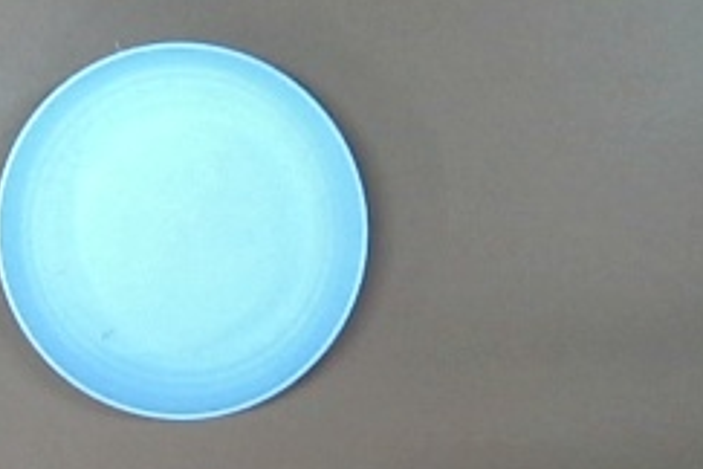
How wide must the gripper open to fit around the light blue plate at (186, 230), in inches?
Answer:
7.9 in
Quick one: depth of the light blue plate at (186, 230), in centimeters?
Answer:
61.4 cm
